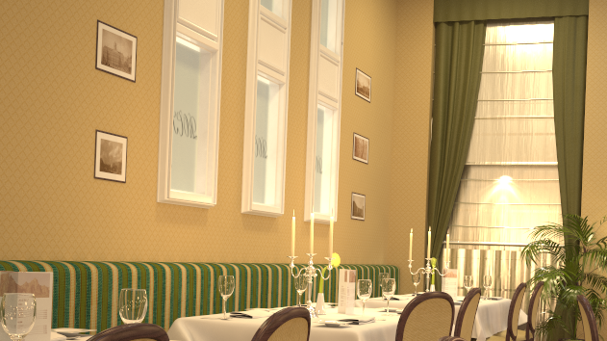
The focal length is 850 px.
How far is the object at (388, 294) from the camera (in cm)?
526.5
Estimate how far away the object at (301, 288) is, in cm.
551.1
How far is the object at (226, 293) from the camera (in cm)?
457.7
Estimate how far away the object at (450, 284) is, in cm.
778.5
